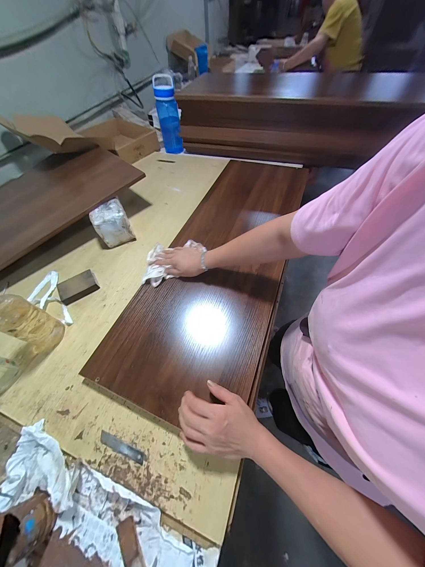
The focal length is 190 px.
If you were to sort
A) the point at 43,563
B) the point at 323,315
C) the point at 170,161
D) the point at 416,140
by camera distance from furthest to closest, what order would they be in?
the point at 170,161 > the point at 43,563 > the point at 323,315 > the point at 416,140

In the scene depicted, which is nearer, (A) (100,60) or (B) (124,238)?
(B) (124,238)

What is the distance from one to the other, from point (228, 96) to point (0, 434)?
1201 millimetres

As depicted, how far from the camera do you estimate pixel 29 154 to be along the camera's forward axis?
3.304ft

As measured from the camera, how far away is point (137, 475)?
1.146 ft

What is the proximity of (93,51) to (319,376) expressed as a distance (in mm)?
1844

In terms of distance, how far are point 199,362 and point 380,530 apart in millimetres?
318

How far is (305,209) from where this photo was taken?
0.955 ft

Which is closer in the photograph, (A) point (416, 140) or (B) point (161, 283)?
(A) point (416, 140)

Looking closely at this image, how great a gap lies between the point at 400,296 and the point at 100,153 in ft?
3.19

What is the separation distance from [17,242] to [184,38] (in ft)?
7.01

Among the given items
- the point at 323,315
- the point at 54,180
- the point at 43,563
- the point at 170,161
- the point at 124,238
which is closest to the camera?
the point at 323,315

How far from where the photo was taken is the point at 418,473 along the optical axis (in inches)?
6.53

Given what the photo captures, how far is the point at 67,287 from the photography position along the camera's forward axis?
1.835 feet

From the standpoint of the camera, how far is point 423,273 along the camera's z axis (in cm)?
16.1

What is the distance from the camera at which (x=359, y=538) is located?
0.22 meters

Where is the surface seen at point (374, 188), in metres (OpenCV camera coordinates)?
(0.157, -0.092, 0.189)

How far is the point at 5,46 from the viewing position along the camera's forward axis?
3.356 ft

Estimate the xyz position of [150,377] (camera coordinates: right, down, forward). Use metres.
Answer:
(-0.131, 0.198, 0.410)

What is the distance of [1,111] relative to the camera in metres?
1.26

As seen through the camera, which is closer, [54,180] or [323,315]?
[323,315]

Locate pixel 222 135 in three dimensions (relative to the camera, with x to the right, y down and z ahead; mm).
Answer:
(48, -689, 906)

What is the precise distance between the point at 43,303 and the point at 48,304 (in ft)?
0.04
